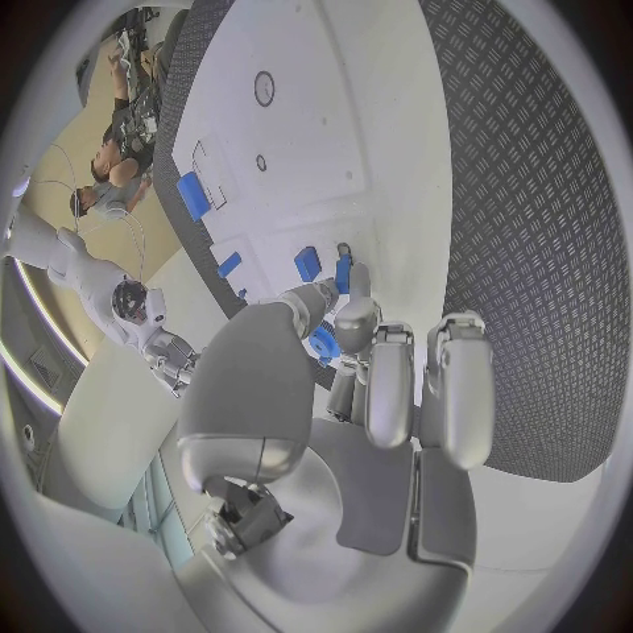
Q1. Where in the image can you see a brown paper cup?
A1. No brown paper cup in view

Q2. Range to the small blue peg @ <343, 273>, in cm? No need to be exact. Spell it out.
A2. Thirteen centimetres

